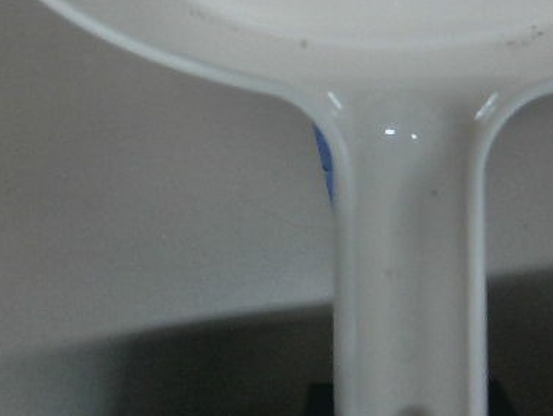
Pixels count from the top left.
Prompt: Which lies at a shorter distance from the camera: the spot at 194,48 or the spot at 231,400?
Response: spot at 194,48

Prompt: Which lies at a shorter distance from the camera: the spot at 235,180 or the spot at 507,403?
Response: spot at 507,403

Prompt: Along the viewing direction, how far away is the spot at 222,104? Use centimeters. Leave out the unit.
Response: 22.6

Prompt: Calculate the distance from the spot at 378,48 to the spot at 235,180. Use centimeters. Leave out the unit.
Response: 6.7

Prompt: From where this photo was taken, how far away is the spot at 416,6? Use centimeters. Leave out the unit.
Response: 20.0

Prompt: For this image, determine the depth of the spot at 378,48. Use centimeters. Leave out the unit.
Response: 20.0

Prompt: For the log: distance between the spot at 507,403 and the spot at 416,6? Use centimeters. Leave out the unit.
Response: 11.8

